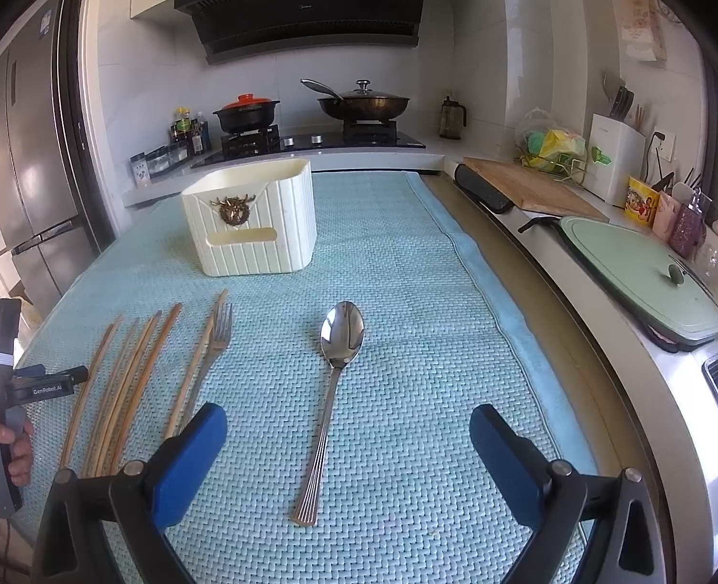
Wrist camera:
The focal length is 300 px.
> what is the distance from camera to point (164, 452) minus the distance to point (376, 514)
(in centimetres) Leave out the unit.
-8.9
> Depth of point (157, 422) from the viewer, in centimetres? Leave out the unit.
19.8
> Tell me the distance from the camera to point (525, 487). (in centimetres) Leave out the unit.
6.0
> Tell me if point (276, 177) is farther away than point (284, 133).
Nope.
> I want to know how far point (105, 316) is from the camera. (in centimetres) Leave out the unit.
31.6
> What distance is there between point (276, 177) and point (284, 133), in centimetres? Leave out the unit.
96.2
